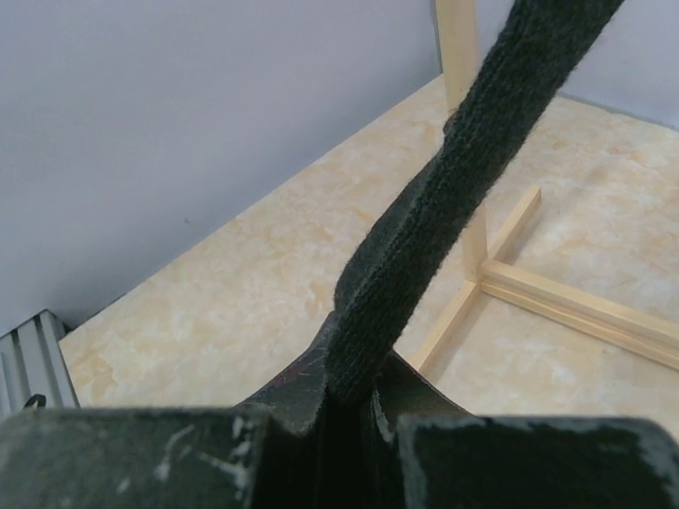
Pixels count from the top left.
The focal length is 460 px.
Out of the surface at (429, 239) and the surface at (525, 461), which is closer in?
Answer: The surface at (525, 461)
Pick the farther one: the surface at (620, 155) or the surface at (260, 143).
Answer: The surface at (260, 143)
What distance separates the surface at (157, 350) from the camera? Use centimeters.
Answer: 51.9 centimetres
Find the distance between the surface at (529, 212) and the camera. Use centimeters.
Answer: 48.4 centimetres
How far off is the surface at (491, 222) from whoever took this picture? Use centimeters.
Answer: 50.4 centimetres
What is the distance between the surface at (529, 212) and the surface at (260, 143), measured point to point? Use centimeters.
Answer: 39.0 centimetres
How distant is the surface at (525, 461) from the surface at (157, 350)? Use centimeters.
Answer: 54.1 centimetres
Now find how far the surface at (620, 155) is from the surface at (491, 222). Use centimeters.
Answer: 17.8 centimetres
